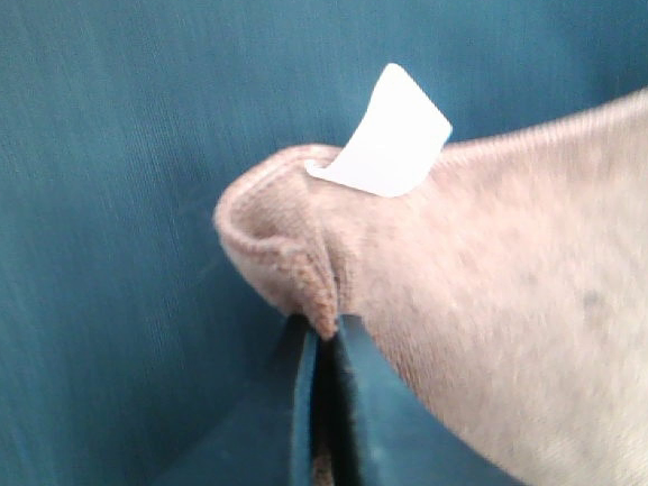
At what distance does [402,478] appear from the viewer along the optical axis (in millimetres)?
65

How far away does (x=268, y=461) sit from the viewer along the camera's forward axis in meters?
0.07

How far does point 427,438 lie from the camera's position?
7.5 centimetres

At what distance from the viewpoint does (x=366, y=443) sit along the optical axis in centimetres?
7.4

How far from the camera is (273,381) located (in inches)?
3.54

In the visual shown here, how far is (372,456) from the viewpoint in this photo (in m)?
0.07

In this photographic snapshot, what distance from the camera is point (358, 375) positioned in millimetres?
91

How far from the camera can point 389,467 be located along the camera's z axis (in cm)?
6.7
